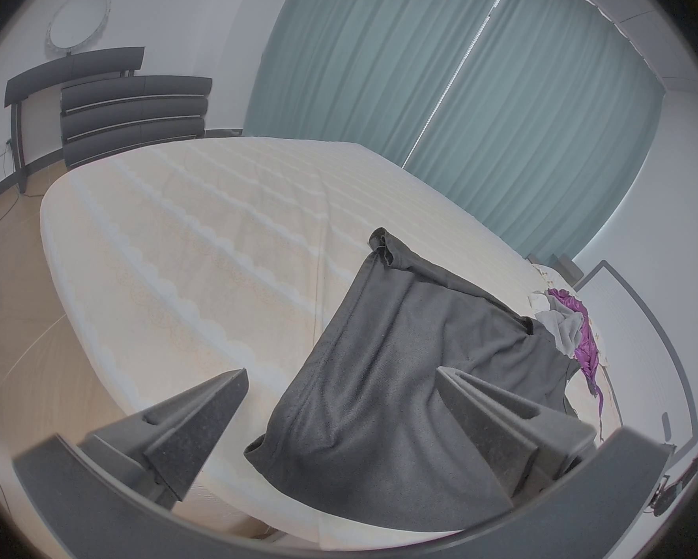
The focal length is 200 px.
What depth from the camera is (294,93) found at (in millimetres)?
1328

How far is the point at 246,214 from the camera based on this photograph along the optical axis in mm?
245

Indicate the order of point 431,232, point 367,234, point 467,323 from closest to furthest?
point 467,323 < point 367,234 < point 431,232

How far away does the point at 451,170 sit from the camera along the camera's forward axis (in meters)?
1.327

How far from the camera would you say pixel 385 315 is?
223mm

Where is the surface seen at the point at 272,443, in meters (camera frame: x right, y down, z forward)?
(-0.047, 0.102, 0.102)

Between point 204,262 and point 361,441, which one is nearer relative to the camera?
point 361,441

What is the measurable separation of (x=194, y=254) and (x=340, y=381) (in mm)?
183

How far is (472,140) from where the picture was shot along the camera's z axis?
45.25 inches

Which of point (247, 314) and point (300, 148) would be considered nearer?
point (247, 314)

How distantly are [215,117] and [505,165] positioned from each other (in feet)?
8.013

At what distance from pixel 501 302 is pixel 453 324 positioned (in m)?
0.234

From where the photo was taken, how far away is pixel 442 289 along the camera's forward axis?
31.6cm

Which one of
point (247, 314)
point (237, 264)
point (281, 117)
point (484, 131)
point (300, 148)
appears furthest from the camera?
point (281, 117)

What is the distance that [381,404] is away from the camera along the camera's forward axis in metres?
0.152

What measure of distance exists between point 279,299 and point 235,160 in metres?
0.345

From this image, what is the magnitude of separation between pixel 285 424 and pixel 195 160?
432 millimetres

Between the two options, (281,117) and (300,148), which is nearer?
(300,148)

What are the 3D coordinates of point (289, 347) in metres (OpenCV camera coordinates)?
(-0.049, 0.056, 0.161)

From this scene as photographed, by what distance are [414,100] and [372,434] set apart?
176.4 centimetres

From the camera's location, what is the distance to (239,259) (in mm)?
195

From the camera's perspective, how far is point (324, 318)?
19.3 centimetres

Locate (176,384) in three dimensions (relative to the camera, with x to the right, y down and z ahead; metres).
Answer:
(-0.117, 0.073, 0.104)
